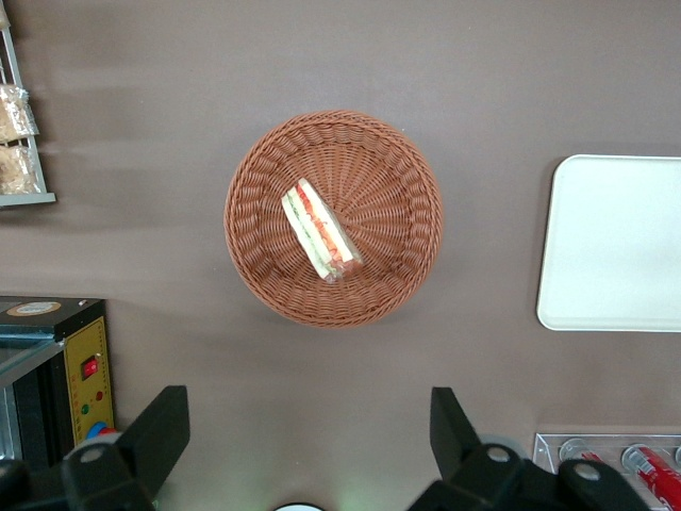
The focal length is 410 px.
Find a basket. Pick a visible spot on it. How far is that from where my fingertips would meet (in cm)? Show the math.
Where the fingertips would meet: pixel (312, 393), depth ~ 16.3 cm
Basket: pixel (255, 267), depth ~ 58.8 cm
Ahead = object depth - fingertip depth = 58.8 - 16.3 = 42.5 cm
Right of the fingertips ~ -11.2 cm
Down from the fingertips ~ -4.3 cm
Distance = sqrt(ahead**2 + right**2 + down**2) = sqrt(42.5**2 + (-11.2)**2 + (-4.3)**2) = 44.2 cm
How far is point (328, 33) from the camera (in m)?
0.558
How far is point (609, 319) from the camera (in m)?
0.643
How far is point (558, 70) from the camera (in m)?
0.569
